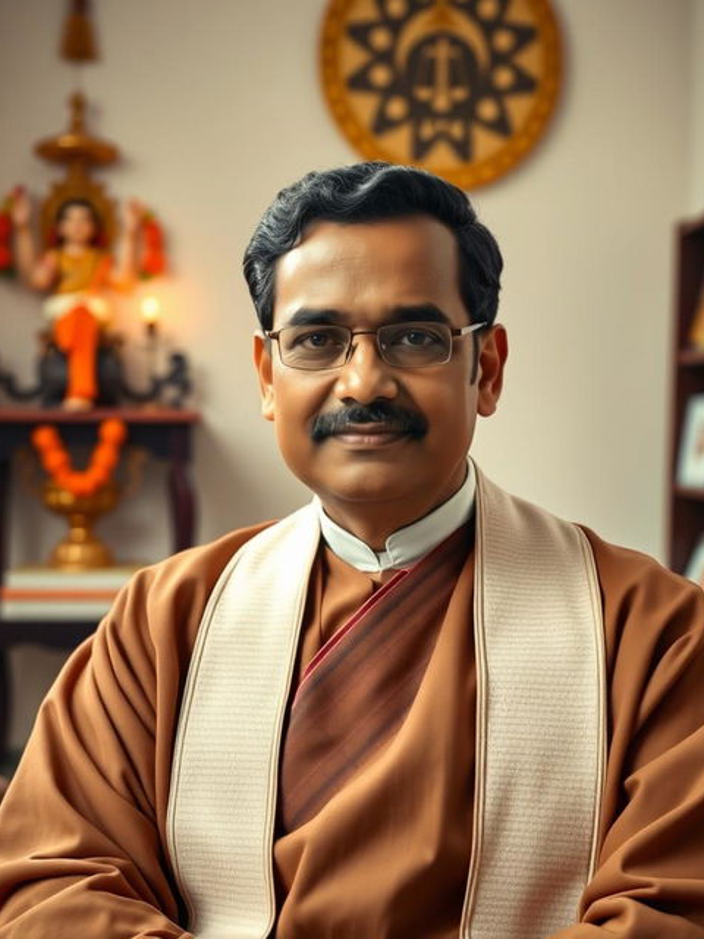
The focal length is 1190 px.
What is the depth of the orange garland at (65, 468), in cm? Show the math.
Edges: (31, 440), (125, 440)
Actual size ≈ 31.0 cm
Size in the image = 125 - 31 = 94 px
Depth = focal length · actual size / size in the image = 1190 · 31.0 / 94 = 392.4 cm
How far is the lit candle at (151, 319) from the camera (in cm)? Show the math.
Edges: (145, 296), (154, 338)
Actual size ≈ 14.7 cm
Size in the image = √((154 - 145)² + (338 - 296)²) = 43 px
Depth = focal length · actual size / size in the image = 1190 · 14.7 / 43 = 406.8 cm
